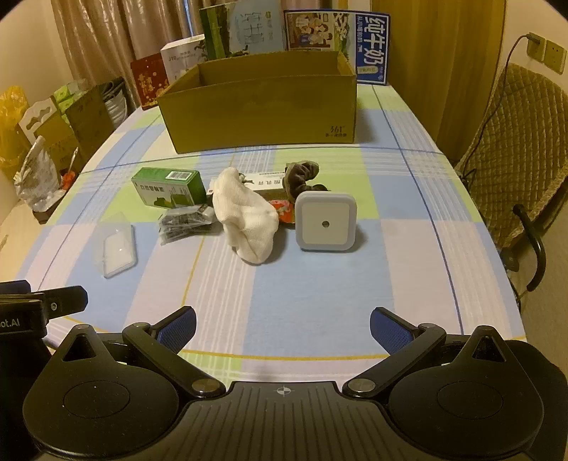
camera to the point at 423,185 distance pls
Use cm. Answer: Close to 36.3 cm.
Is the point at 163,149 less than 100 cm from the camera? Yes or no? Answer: Yes.
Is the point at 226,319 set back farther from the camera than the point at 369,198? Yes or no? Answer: No.
